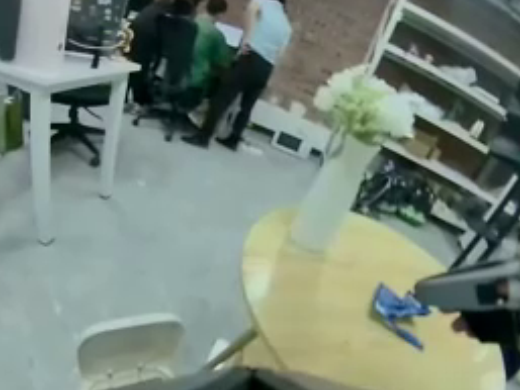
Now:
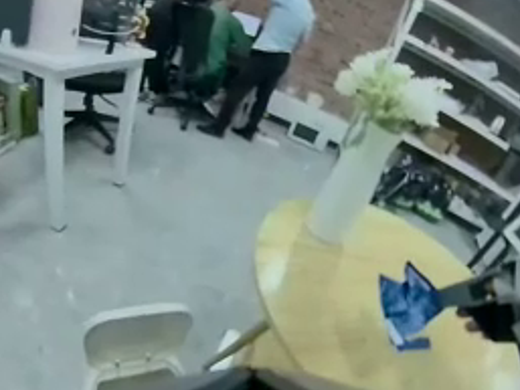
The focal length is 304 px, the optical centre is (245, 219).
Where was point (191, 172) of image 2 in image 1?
[176, 183]
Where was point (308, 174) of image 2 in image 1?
[292, 183]
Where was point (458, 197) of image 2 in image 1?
[440, 200]
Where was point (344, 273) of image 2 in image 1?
[329, 280]
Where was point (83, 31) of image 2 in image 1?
[69, 45]
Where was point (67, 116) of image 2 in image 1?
[53, 128]
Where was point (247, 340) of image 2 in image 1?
[236, 348]
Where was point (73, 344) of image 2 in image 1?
[64, 357]
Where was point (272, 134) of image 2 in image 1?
[256, 143]
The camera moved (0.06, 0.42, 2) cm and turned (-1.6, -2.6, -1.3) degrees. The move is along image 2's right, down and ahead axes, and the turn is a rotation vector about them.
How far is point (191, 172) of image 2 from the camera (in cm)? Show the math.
Match in image 1: (176, 183)
Lens distortion: small
With the camera's turn undone = (176, 183) rotated by (1.6, 2.6, 1.3) degrees = (191, 173)
Parallax in y = 173 - 172 = 1 px, too small to triangulate
Depth ≈ 204.6 cm
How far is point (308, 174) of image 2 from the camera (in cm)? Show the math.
Match in image 1: (292, 183)
Lens distortion: small
With the camera's turn undone = (292, 183) rotated by (1.6, 2.6, 1.3) degrees = (307, 175)
Parallax in x = 307 - 308 = -1 px, too small to triangulate
Depth ≈ 269.6 cm
